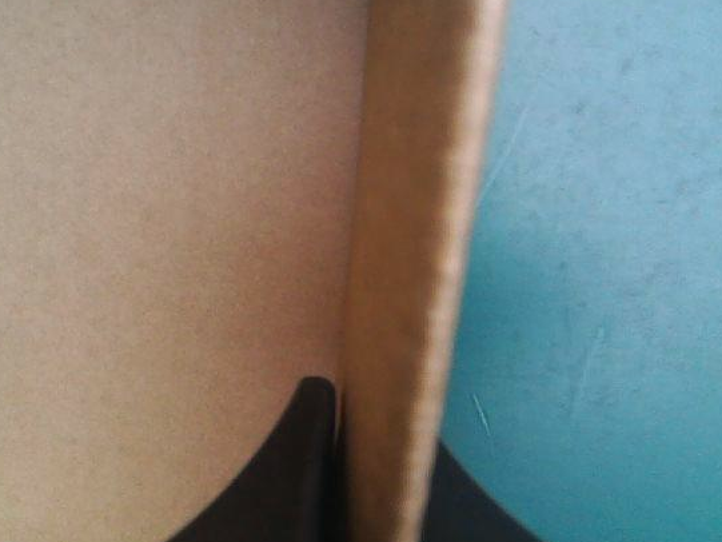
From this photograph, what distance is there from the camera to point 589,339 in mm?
163

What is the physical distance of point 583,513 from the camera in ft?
0.570

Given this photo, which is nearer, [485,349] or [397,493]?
[397,493]

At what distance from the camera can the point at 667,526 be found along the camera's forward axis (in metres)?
0.173

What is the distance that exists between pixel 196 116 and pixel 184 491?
100mm

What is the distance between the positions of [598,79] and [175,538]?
13.0cm

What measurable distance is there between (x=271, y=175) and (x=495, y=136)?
0.054 meters

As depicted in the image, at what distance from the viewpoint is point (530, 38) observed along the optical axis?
149mm

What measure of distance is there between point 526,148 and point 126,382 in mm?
117

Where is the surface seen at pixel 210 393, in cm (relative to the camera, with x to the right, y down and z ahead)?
(-3.9, 3.2, 17.3)

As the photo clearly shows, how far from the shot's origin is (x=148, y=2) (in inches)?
5.99

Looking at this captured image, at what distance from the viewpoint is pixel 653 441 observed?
168 mm

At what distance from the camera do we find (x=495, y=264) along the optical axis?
161mm

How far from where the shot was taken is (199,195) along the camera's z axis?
0.161 m

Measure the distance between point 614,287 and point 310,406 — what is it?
90 mm

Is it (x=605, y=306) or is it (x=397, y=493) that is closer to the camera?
(x=397, y=493)

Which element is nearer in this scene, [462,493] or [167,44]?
[462,493]

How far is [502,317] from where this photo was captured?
0.164m

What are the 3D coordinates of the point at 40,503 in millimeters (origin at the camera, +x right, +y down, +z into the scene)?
(-88, 64, 183)

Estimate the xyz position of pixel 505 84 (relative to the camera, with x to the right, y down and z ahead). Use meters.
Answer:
(0.033, -0.043, 0.152)

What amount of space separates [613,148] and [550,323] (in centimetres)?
4.4
